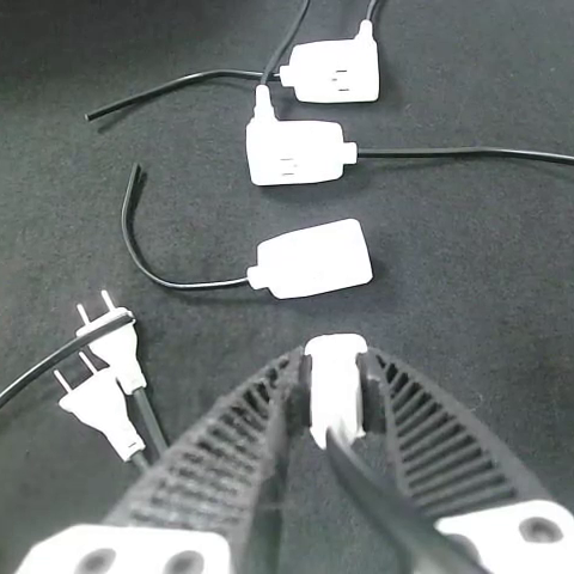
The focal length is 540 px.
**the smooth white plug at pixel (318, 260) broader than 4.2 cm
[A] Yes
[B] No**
B

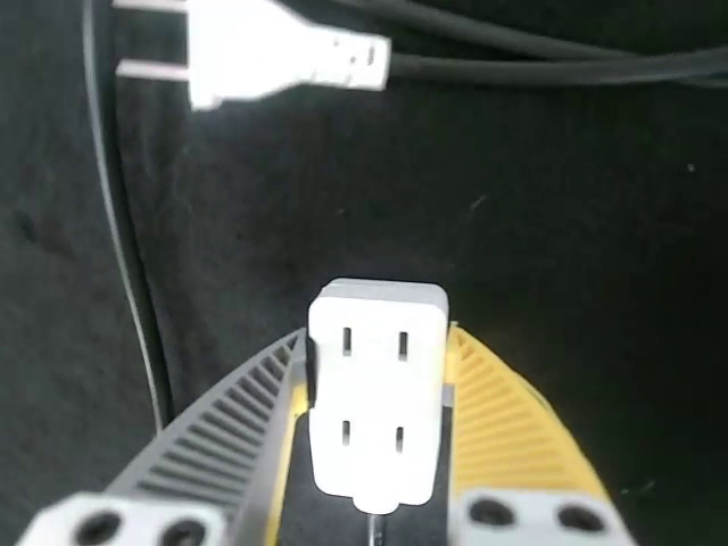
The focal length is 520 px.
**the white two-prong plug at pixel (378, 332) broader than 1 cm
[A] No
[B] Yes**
B

